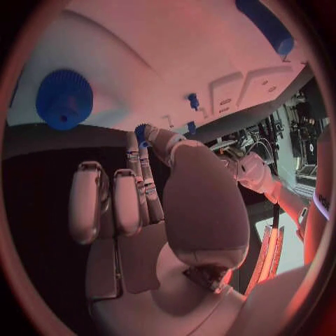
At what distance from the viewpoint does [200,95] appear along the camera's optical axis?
12.8 cm

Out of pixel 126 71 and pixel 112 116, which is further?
pixel 112 116

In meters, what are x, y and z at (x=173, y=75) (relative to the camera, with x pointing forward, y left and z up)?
(0.085, -0.009, 0.082)

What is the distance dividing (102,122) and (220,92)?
0.19 meters

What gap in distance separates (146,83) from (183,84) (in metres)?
0.05

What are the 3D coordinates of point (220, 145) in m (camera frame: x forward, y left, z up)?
(1.318, -0.876, 0.292)

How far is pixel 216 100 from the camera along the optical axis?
5.31 inches

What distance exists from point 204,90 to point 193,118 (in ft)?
0.30

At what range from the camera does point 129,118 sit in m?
0.14

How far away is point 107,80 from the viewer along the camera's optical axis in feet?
0.21

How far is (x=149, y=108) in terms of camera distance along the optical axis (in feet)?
0.43

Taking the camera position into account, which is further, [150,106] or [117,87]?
[150,106]

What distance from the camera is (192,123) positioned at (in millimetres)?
219

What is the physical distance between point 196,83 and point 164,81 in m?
0.05

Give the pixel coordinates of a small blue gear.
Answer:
[142, 132]

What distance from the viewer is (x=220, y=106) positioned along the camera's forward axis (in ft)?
0.51

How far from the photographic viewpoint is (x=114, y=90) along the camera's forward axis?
7.8 cm
